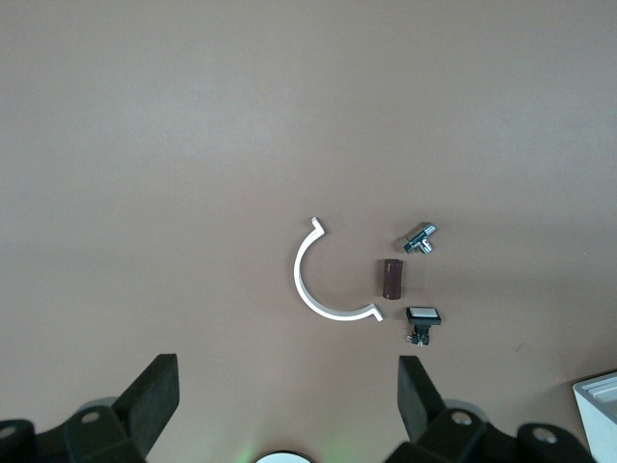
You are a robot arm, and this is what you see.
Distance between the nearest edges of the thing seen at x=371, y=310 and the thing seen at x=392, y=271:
2.0 cm
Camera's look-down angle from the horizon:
79°
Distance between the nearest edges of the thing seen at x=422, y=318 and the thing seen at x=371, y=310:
3.8 cm
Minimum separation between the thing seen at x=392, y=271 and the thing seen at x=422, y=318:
2.8 cm
